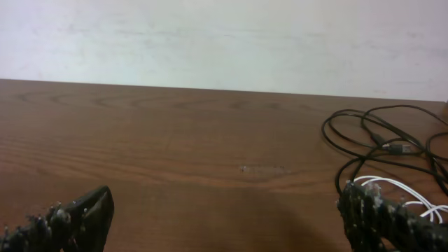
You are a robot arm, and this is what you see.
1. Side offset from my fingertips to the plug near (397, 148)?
31.9 cm right
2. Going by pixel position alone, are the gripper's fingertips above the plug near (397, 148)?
no
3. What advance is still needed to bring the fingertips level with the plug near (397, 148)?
28.6 cm
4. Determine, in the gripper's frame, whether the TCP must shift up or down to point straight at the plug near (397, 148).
down
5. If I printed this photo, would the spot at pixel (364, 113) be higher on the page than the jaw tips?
yes
